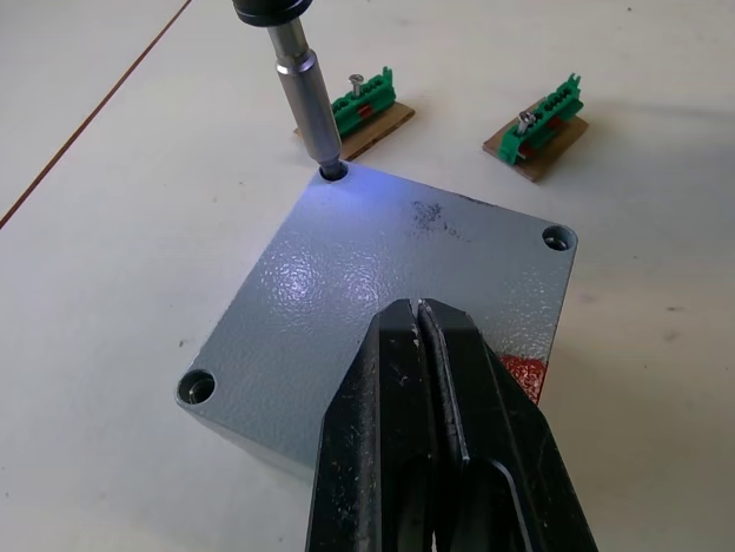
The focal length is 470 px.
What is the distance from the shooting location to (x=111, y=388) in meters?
0.15

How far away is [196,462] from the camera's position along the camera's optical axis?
0.14m

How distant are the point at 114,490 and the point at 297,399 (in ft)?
0.27

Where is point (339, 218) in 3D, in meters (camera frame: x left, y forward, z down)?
(0.007, 0.123, -0.015)

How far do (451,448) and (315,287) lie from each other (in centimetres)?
6.0

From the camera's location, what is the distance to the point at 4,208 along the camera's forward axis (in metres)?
0.20

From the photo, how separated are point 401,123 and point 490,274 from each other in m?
0.13

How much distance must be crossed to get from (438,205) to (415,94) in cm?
12.3

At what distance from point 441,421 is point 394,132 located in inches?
6.76

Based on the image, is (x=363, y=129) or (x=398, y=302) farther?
(x=363, y=129)

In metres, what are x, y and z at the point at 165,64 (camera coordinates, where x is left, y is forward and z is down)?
(0.106, 0.242, -0.111)

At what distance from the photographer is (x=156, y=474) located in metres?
0.14

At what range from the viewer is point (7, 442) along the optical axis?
0.15 meters

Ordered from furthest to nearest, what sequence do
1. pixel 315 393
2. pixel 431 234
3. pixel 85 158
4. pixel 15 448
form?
pixel 85 158 > pixel 15 448 > pixel 431 234 > pixel 315 393

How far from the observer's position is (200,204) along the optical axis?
7.65 inches

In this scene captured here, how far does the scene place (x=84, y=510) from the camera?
13.6 centimetres

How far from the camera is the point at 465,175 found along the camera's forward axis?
0.20 metres

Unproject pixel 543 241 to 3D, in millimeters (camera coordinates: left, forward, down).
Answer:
(-44, 116, -9)

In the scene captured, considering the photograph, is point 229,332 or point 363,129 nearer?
point 229,332

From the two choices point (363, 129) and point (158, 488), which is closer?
point (158, 488)

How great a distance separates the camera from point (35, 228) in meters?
0.19

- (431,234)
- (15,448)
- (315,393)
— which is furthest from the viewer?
(15,448)

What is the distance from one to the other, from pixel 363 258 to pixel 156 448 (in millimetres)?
91
